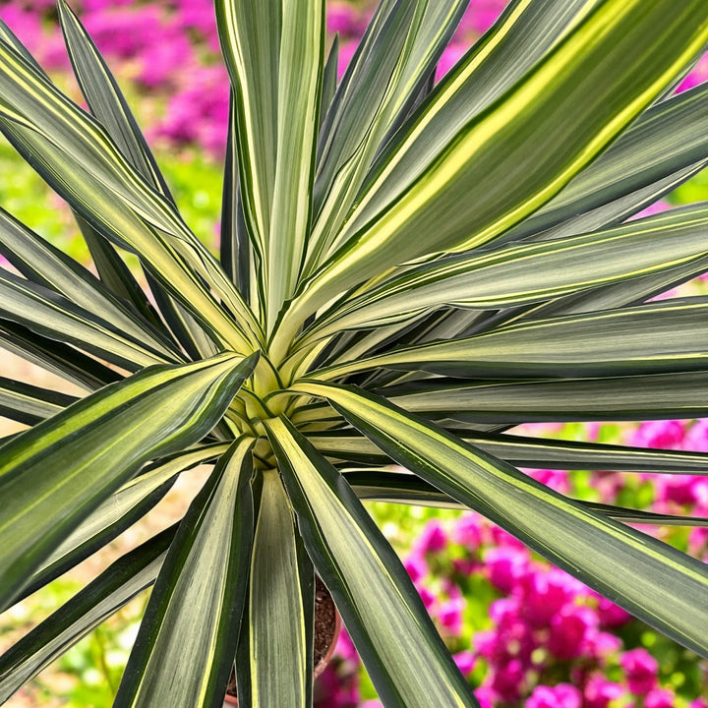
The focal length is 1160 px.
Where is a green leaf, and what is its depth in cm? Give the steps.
Pixel: (198, 596)
Opposite edges: (164, 704), (247, 439)
Span in pixels = sqrt((247 - 164)**2 + (704 - 439)**2) = 278 px
True span ~ 21.0 cm
Depth = focal length * true span / span in pixels = 1160 * 21.0 / 278 = 87.6 cm
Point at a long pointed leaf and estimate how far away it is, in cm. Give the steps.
Pixel: (367, 582)
Opposite edges: (272, 419), (438, 704)
Span in pixels = sqrt((438 - 272)**2 + (704 - 419)**2) = 330 px
True span ~ 24.5 cm
Depth = focal length * true span / span in pixels = 1160 * 24.5 / 330 = 86.1 cm
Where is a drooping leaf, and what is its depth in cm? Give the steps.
Pixel: (119, 513)
Opposite edges: (17, 600), (225, 442)
Span in pixels = sqrt((225 - 17)**2 + (600 - 442)**2) = 261 px
True span ~ 21.7 cm
Depth = focal length * true span / span in pixels = 1160 * 21.7 / 261 = 96.4 cm
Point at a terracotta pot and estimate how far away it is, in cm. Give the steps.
Pixel: (321, 633)
Opposite edges: (229, 707), (336, 609)
Span in pixels = sqrt((336 - 229)**2 + (707 - 609)**2) = 145 px
True span ~ 15.8 cm
Depth = focal length * true span / span in pixels = 1160 * 15.8 / 145 = 126.4 cm
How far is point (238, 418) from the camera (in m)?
1.062
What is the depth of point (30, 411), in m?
1.065
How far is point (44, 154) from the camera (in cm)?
102.0
